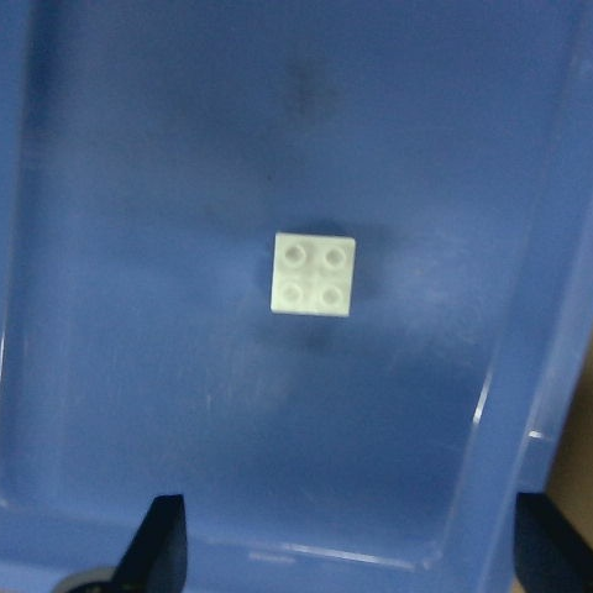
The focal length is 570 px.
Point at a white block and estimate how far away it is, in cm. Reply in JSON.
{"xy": [314, 266], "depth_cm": 25.2}
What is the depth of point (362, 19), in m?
0.250
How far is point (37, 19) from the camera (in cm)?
24.8
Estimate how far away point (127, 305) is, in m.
0.276
